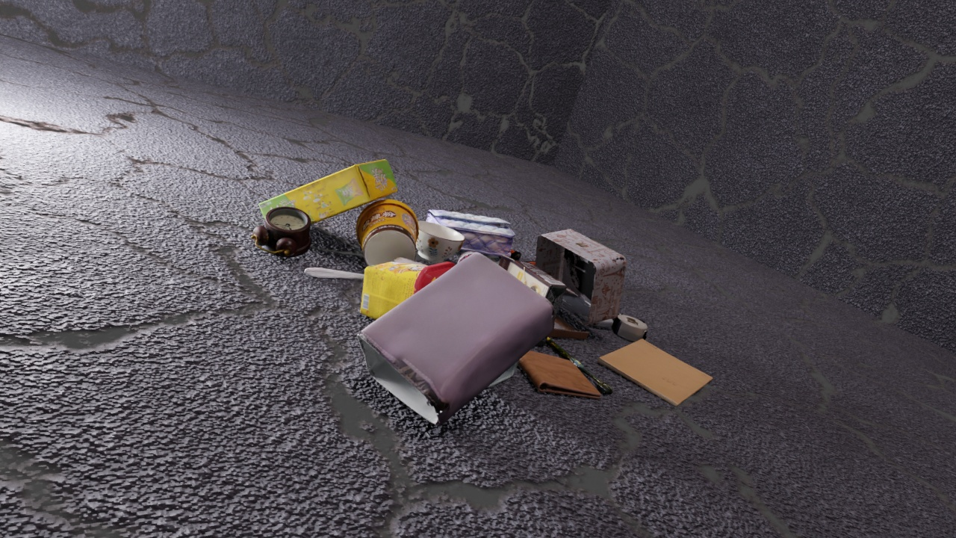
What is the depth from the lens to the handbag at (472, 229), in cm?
156.4
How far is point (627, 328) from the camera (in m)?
1.333
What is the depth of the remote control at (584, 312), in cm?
139.0
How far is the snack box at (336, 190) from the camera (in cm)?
127.0
